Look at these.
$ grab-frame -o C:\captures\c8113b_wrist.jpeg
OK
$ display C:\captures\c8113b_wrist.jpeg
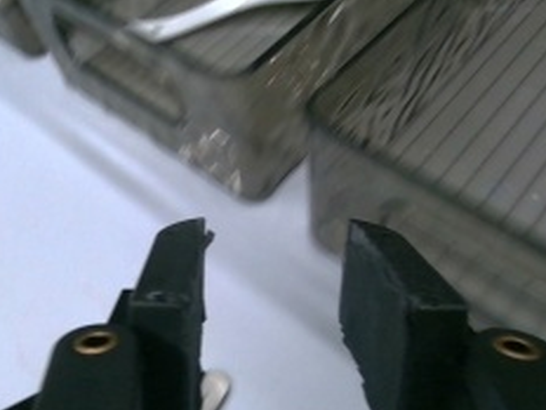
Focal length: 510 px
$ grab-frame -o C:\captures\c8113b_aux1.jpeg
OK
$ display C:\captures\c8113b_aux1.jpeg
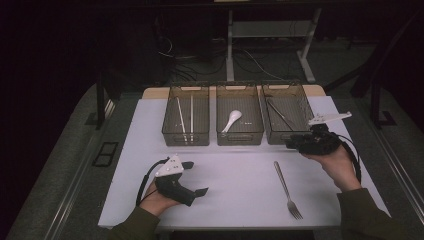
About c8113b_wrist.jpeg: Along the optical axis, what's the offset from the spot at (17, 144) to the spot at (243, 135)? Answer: -7.1 cm.
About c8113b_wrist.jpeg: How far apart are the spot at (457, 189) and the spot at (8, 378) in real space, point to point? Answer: 20.3 cm.
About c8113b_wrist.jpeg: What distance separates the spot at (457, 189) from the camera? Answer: 22.7 cm.
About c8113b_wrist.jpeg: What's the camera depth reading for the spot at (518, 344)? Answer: 7.2 cm.
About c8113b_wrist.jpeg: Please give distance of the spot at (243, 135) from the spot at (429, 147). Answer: 9.5 cm.
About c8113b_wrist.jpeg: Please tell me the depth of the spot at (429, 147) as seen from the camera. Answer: 24.1 cm.
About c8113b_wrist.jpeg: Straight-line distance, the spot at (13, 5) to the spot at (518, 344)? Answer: 29.9 cm.
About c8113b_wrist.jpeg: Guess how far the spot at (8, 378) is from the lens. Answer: 19.5 cm.
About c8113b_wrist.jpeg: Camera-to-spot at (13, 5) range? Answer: 27.5 cm.
